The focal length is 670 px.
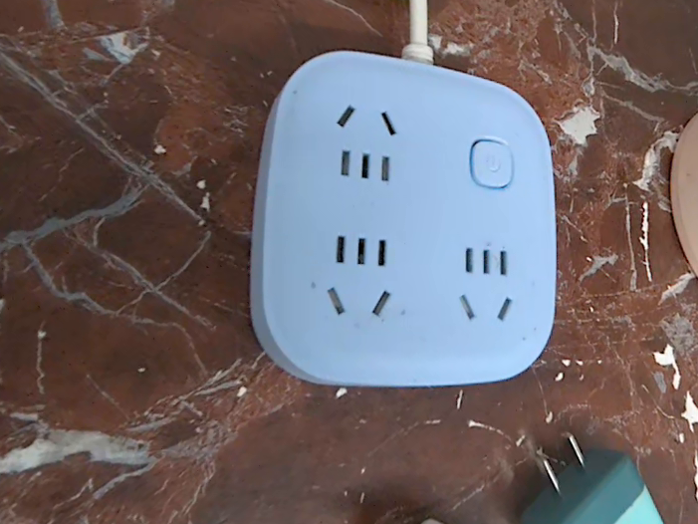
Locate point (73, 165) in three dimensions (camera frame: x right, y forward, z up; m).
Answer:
(-0.078, 0.221, 0.028)

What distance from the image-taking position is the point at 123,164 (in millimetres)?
225

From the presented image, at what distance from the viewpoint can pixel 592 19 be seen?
0.280 metres

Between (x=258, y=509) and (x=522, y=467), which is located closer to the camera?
(x=258, y=509)

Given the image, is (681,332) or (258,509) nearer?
(258,509)

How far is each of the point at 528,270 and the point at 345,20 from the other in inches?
4.33

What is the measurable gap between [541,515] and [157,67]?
0.189m

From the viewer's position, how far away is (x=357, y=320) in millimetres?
205

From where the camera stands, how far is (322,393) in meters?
0.231

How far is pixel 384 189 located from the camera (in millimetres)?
212

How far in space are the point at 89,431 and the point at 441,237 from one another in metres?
0.111

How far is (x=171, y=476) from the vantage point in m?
0.218

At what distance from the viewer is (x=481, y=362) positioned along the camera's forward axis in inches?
8.40

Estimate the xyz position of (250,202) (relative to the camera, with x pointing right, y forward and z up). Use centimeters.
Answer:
(-3.0, 23.3, 1.9)

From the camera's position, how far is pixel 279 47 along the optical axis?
0.793ft

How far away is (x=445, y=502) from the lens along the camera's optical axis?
23.7cm

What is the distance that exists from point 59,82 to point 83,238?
0.045 m

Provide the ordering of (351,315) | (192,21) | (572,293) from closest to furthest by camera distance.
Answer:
(351,315)
(192,21)
(572,293)

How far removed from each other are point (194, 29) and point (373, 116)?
0.068 meters

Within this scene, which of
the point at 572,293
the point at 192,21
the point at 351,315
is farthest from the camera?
the point at 572,293

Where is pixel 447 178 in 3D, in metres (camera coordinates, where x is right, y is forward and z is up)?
(0.033, 0.218, 0.026)

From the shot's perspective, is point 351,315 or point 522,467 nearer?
point 351,315
